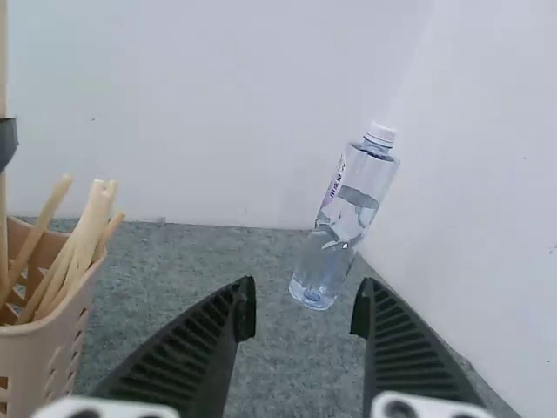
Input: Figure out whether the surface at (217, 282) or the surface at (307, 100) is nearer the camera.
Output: the surface at (217, 282)
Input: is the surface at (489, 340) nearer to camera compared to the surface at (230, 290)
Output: nope
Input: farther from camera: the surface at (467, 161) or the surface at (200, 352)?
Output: the surface at (467, 161)
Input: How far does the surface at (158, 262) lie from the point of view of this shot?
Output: 46.1 cm
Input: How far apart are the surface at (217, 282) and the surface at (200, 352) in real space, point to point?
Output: 38.3 cm
